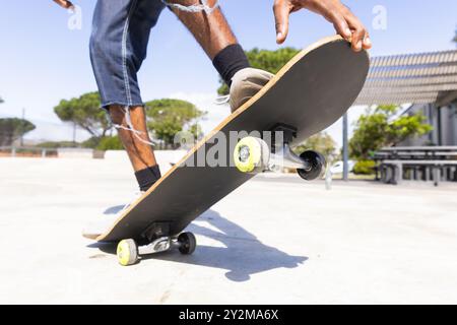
Which of the two, the skateboard truck at (278, 155) or the black sock at (231, 62), is further from the camera?
Answer: the black sock
the black sock at (231, 62) how wide
In mm, please. No need to be exact. Don't use digits.
Answer: eighty-seven millimetres
Give me the longest visible dimension of the skateboard truck at (278, 155). In mm, please. No need to be exact. Don't use digits.
Answer: one hundred eighty-four millimetres
